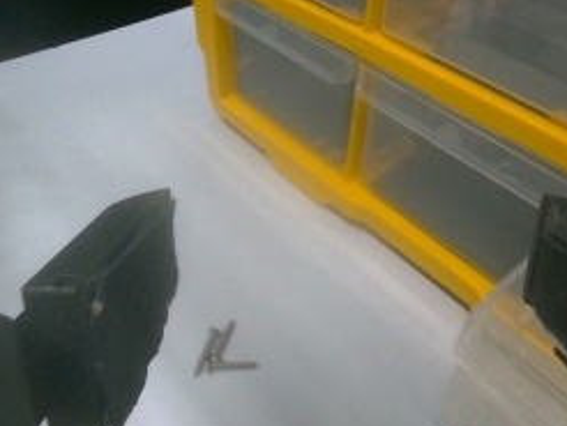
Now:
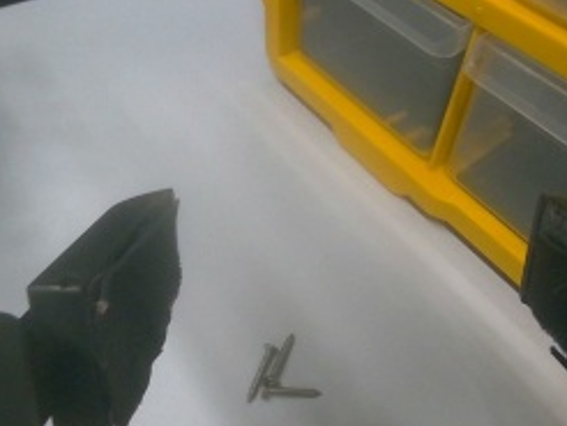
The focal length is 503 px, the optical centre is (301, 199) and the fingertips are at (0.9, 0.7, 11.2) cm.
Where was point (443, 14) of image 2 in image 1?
[336, 51]
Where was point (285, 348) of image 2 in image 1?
[227, 331]
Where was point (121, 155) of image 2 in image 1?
[83, 186]
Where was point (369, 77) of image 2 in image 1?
[293, 109]
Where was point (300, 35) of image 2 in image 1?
[237, 80]
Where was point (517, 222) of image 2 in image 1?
[422, 219]
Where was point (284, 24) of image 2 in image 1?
[222, 71]
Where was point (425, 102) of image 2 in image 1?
[337, 126]
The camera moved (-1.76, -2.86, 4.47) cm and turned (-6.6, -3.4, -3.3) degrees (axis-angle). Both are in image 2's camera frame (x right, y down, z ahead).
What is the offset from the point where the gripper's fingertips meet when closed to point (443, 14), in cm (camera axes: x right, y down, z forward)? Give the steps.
Same point in image 1: (336, 51)
Lens distortion: small
Without the rotation = (336, 51) rotated by (6.6, 3.4, 3.3) degrees = (379, -12)
Parallax in x = 379 - 443 = -64 px
Pixels from centre = 379 - 301 = 78 px
Depth = (focal length * move right - pixels from centre * move ahead) / parallax = (503 * (-1.76) - 78 * 4.47) / (-64) = (-885.28 - 348.66) / (-64) = -1233.94 / (-64) = 19.3 cm
Right of the camera = (x - centre x) * depth / focal length = (443 - 301) * 19.3 / 503 = 5.4 cm
Down from the camera = (y - centre y) * depth / focal length = (14 - 199) * 19.3 / 503 = -7.1 cm
Offset = (right, down, depth) - fingertips = (5.4, -7.1, 19.3) - (0.9, 0.7, 11.2) = (4.5, -7.8, 8.1) cm
If I closed now, would that point be between the fingertips? no
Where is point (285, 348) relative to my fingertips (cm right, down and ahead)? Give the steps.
Same point in image 1: (227, 331)
Lens distortion: small
Without the rotation = (227, 331) rotated by (6.6, 3.4, 3.3) degrees = (253, 266)
Parallax in y = 266 - 348 = -82 px
Pixels from centre = 266 - 199 = 67 px
Depth = (focal length * move down - pixels from centre * move ahead) / parallax = (503 * (-2.86) - 67 * 4.47) / (-82) = (-1438.58 - 299.49) / (-82) = -1738.07 / (-82) = 21.2 cm
Right of the camera = (x - centre x) * depth / focal length = (285 - 301) * 21.2 / 503 = -0.7 cm
Down from the camera = (y - centre y) * depth / focal length = (348 - 199) * 21.2 / 503 = 6.3 cm
Offset = (right, down, depth) - fingertips = (-0.7, 6.3, 21.2) - (0.9, 0.7, 11.2) = (-1.6, 5.6, 10.0) cm
If I closed now, would that point be between the fingertips? no
